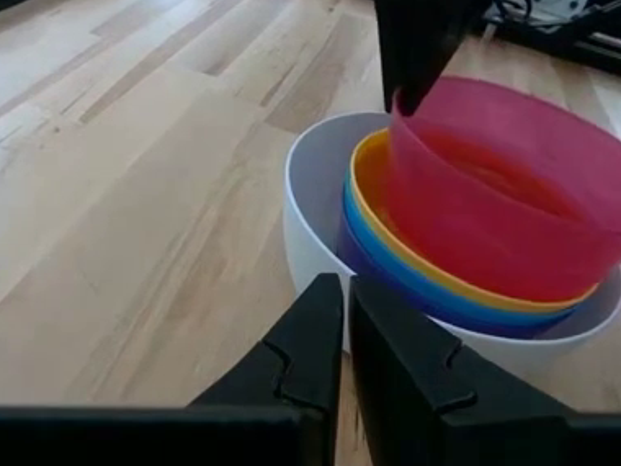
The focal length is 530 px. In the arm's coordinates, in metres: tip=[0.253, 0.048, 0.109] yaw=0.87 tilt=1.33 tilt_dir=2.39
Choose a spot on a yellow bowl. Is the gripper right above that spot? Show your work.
Yellow bowl: pixel (378, 219)
Going straight down, the gripper lands: below the image
Gap right in the image ≈ 0.027 m
Gap up in the image ≈ 0.090 m
Image right, in the arm's axes = (cos(yaw), sin(yaw)) = (cos(0.87), sin(0.87)) = (0.645, 0.764)
Image up, in the arm's axes = (-sin(yaw), cos(yaw)) = (-0.764, 0.645)
Move = gap right × image right + gap up × image up = 0.027 × (0.645, 0.764) + 0.090 × (-0.764, 0.645) = (-0.051, 0.079) m
Goal = tip + move = (0.253, 0.048) + (-0.051, 0.079) = (0.202, 0.127) m
Length of the move = √((-0.051)² + 0.079²) = 0.094 m
Lined up (within 0.02 m)? 0.094 ≥ 0.02, so no
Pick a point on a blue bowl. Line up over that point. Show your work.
Blue bowl: pixel (450, 308)
Going straight down, the gripper lands: below the image
Gap right in the image ≈ 0.054 m
Gap up in the image ≈ 0.059 m
Image right, in the arm's axes = (cos(yaw), sin(yaw)) = (cos(0.87), sin(0.87)) = (0.645, 0.764)
Image up, in the arm's axes = (-sin(yaw), cos(yaw)) = (-0.764, 0.645)
Move = gap right × image right + gap up × image up = 0.054 × (0.645, 0.764) + 0.059 × (-0.764, 0.645) = (-0.010, 0.079) m
Goal = tip + move = (0.253, 0.048) + (-0.010, 0.079) = (0.243, 0.127) m
Length of the move = √((-0.010)² + 0.079²) = 0.080 m
Lined up to begin with (within 0.02 m)? 0.080 ≥ 0.02, so no
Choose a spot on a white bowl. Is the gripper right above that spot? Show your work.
White bowl: pixel (322, 147)
Going straight down, the gripper lands: below the image
Gap right in the image ≈ 0.010 m
Gap up in the image ≈ 0.157 m
Image right, in the arm's axes = (cos(yaw), sin(yaw)) = (cos(0.87), sin(0.87)) = (0.645, 0.764)
Image up, in the arm's axes = (-sin(yaw), cos(yaw)) = (-0.764, 0.645)
Move = gap right × image right + gap up × image up = 0.010 × (0.645, 0.764) + 0.157 × (-0.764, 0.645) = (-0.113, 0.109) m
Goal = tip + move = (0.253, 0.048) + (-0.113, 0.109) = (0.140, 0.157) m
Length of the move = √((-0.113)² + 0.109²) = 0.157 m
Lined up (within 0.02 m)? 0.157 ≥ 0.02, so no
